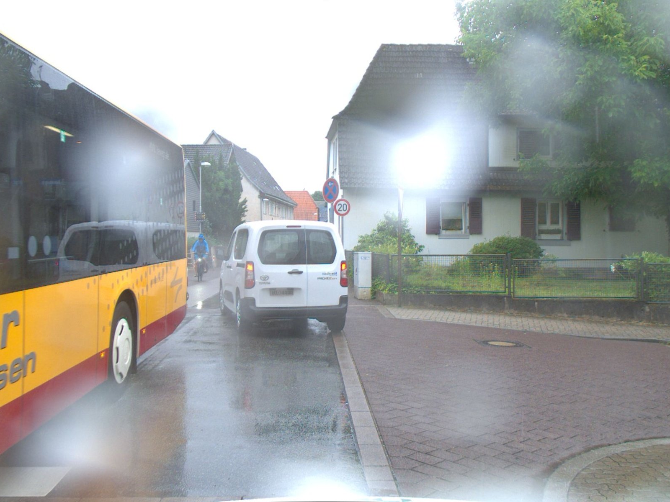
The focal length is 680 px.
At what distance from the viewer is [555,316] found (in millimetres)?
14265

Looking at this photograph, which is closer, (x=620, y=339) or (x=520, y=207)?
(x=620, y=339)

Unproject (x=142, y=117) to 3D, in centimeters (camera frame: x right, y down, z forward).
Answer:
(-207, -137, 720)

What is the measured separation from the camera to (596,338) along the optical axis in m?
12.2

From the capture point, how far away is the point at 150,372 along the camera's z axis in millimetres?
7719

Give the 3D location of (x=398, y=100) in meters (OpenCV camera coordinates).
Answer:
(2.55, -5.80, 27.35)

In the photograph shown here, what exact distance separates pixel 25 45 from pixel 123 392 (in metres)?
3.29

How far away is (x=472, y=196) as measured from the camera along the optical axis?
81.7ft

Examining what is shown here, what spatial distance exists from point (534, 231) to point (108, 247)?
69.4 ft

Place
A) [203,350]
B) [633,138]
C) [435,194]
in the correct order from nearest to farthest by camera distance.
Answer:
[203,350] → [633,138] → [435,194]

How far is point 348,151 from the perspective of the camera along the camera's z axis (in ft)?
83.7

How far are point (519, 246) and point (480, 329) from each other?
10297 millimetres

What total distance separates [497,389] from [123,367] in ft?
13.0

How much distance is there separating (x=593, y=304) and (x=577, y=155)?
8.39 meters

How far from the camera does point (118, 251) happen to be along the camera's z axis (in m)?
6.18

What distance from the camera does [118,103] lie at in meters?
6.38

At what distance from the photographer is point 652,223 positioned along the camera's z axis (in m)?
25.2

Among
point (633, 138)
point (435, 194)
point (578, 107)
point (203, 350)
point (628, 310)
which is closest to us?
point (203, 350)

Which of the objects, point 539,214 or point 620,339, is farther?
point 539,214

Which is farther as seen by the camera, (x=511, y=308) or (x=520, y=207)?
(x=520, y=207)

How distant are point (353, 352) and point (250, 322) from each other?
2.00m

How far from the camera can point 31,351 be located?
4.26m

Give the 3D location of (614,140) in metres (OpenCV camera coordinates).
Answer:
(9.16, -3.46, 22.26)
